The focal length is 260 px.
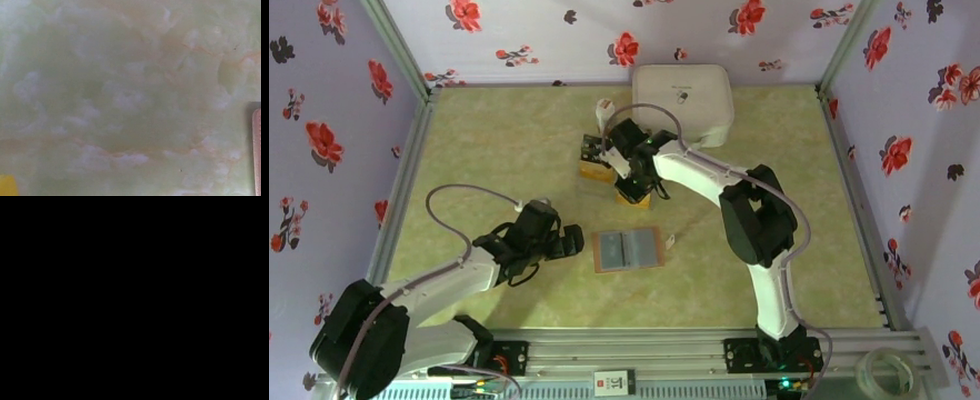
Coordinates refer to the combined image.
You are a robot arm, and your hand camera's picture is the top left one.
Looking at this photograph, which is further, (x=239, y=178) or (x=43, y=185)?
(x=239, y=178)

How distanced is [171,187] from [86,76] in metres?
0.07

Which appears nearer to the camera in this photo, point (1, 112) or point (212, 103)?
point (1, 112)

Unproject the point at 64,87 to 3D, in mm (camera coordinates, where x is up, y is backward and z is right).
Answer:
(5, -130, -33)

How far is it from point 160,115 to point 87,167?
0.05 m

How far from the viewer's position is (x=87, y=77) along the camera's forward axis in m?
0.13

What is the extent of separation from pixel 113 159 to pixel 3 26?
85 millimetres

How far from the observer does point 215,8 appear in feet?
0.50

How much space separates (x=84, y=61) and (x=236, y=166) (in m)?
0.11

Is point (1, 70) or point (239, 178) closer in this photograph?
point (1, 70)

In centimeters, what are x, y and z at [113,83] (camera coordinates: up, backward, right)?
(0.7, -13.6, -0.9)

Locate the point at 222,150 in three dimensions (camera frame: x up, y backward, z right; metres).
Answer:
(-0.030, -0.148, 0.054)

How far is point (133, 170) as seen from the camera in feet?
0.44

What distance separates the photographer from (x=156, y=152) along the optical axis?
13.9cm

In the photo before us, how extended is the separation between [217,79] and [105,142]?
75 millimetres

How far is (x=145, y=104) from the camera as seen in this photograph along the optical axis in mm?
139

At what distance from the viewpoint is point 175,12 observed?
0.482ft

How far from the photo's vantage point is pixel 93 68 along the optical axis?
13.4cm

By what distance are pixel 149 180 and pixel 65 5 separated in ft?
0.33

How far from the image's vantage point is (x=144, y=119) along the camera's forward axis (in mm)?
138

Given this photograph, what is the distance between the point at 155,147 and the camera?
5.46 inches
